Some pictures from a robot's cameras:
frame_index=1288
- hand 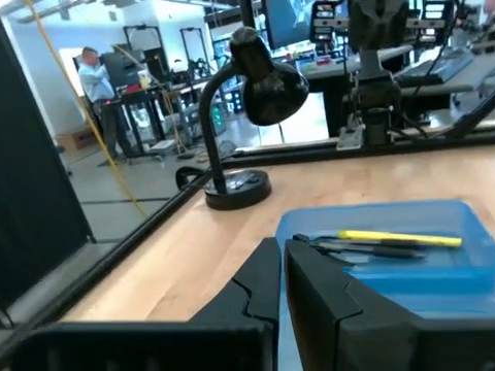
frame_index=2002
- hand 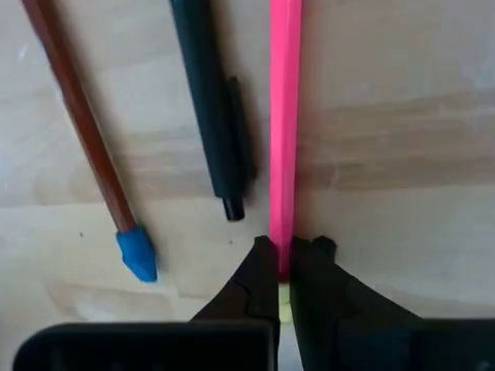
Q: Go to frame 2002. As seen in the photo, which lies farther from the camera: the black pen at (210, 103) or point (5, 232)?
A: point (5, 232)
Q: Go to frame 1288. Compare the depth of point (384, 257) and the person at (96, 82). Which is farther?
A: person at (96, 82)
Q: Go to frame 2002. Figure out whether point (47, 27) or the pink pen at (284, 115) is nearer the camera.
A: pink pen at (284, 115)
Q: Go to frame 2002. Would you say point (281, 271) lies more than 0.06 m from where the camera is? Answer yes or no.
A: yes
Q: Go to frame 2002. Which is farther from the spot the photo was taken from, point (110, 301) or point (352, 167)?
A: point (110, 301)
